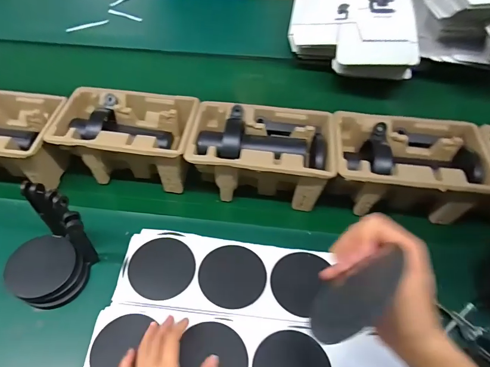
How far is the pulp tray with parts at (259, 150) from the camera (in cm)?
57.2
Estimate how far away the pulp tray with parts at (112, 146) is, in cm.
60.2
